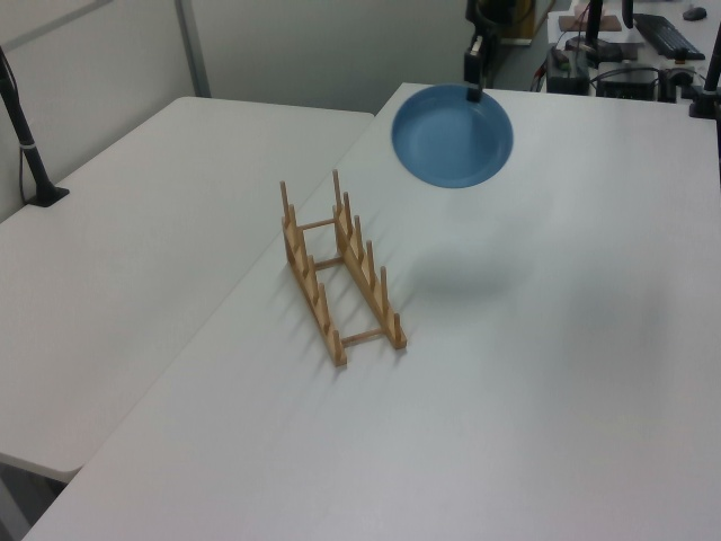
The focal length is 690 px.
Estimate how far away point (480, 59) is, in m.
1.059
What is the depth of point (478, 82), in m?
1.123
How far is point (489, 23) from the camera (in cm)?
104.9
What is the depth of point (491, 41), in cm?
108.0
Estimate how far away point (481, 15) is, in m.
1.047
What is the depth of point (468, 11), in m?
1.065
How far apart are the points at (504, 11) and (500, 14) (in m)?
0.006
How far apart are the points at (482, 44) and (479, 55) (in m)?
0.023
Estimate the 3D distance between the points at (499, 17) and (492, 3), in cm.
2.4
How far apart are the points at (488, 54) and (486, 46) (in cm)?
1.9
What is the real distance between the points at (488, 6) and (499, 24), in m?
0.033
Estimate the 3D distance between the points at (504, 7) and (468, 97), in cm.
15.6
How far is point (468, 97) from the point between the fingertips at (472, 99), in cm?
1.8
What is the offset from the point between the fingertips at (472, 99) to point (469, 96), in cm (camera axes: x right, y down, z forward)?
-0.9, -0.1, -1.8
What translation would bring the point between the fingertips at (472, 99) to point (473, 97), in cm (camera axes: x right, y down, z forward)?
-0.1, 0.1, -2.0
